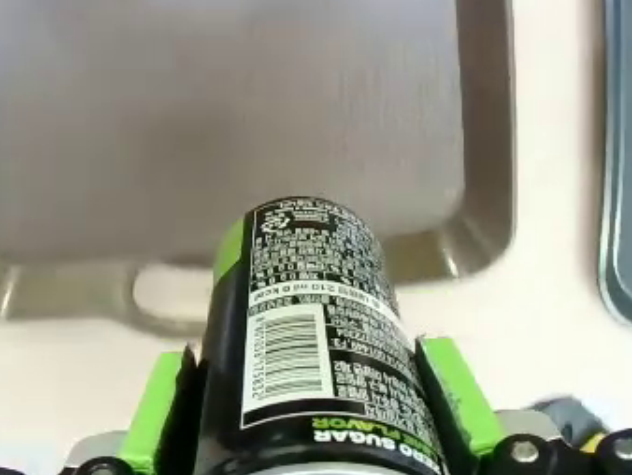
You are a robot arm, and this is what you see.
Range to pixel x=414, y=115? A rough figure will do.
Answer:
30 centimeters
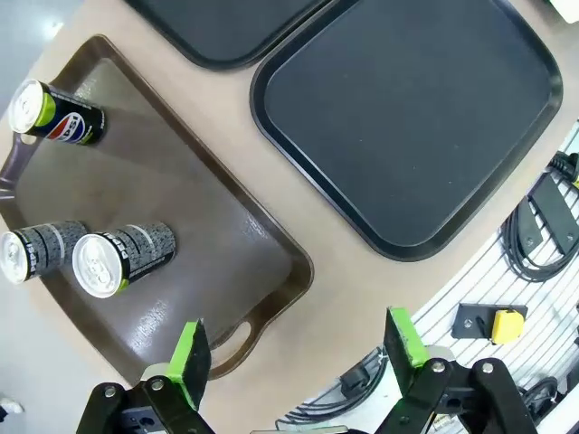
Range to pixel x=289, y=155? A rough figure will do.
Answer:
32 centimeters
